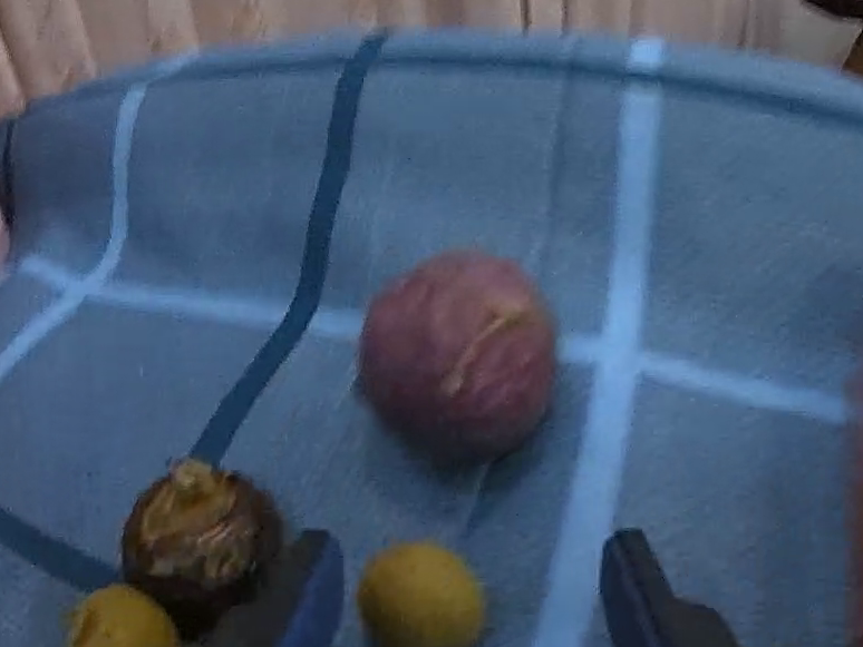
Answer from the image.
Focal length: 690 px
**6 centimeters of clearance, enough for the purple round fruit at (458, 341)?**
Yes.

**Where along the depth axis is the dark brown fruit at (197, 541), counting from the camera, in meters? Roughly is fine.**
0.14 meters.

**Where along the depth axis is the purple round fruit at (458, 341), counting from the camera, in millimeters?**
144 millimeters.

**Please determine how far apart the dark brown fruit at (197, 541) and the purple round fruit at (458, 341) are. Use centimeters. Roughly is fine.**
7 centimeters.

